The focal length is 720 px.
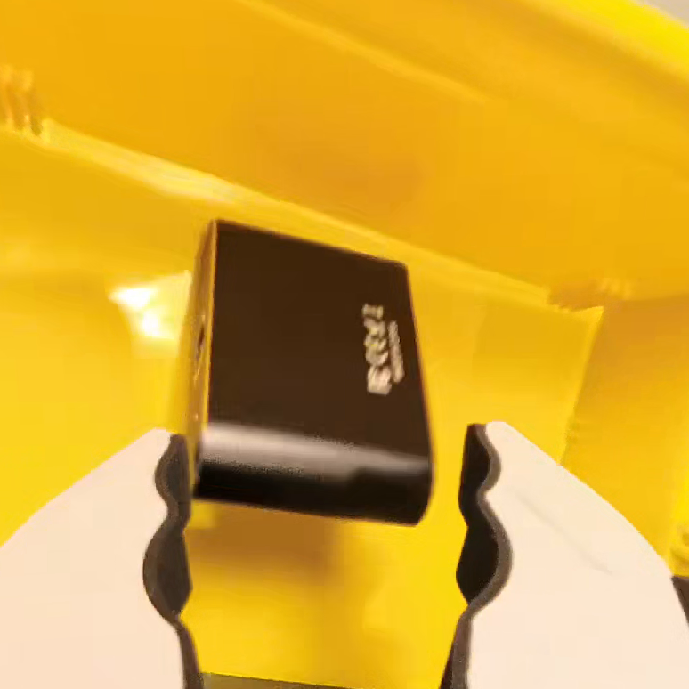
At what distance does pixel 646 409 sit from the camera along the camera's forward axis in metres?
0.202

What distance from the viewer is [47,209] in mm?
184

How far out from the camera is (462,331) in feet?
0.713

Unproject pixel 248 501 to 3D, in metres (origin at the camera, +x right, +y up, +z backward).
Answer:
(-0.018, -0.030, -0.128)

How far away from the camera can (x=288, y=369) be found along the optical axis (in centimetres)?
14.2

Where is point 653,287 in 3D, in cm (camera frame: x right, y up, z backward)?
(8.4, 1.2, -20.5)

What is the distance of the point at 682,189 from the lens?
5.94 inches

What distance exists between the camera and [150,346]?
191mm

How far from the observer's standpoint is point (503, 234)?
192mm

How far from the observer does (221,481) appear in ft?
0.412

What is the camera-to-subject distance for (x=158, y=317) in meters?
0.192
